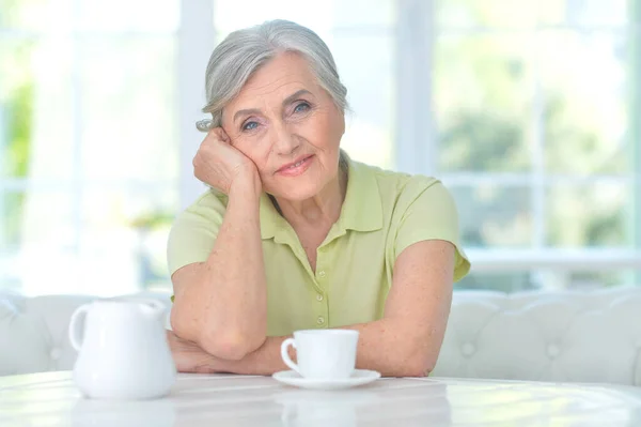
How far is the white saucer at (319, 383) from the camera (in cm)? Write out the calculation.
Endpoints: (274, 379), (380, 377)
Actual size ~ 14.3 cm
Apparent size = sqrt((380 - 274)**2 + (379 - 377)**2) = 106 px
Focal length ~ 2330 px
Depth = focal length * actual size / apparent size = 2330 * 14.3 / 106 = 314.3 cm
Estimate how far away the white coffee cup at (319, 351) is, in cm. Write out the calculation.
Endpoints: (280, 351), (356, 351)
Actual size ~ 10.3 cm
Apparent size = 356 - 280 = 76 px
Depth = focal length * actual size / apparent size = 2330 * 10.3 / 76 = 315.8 cm
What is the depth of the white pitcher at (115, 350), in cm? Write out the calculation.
Endpoints: (73, 370), (176, 370)
Actual size ~ 13.5 cm
Apparent size = 176 - 73 = 103 px
Depth = focal length * actual size / apparent size = 2330 * 13.5 / 103 = 305.4 cm
